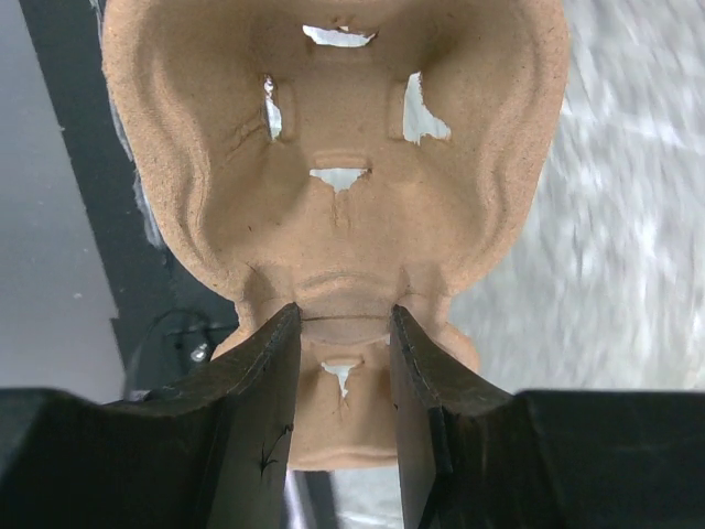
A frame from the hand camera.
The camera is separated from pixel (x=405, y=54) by 12.9 cm.
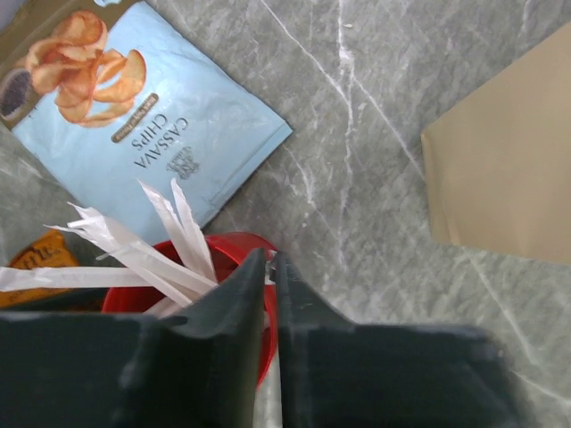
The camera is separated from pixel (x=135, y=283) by 20.4 cm.
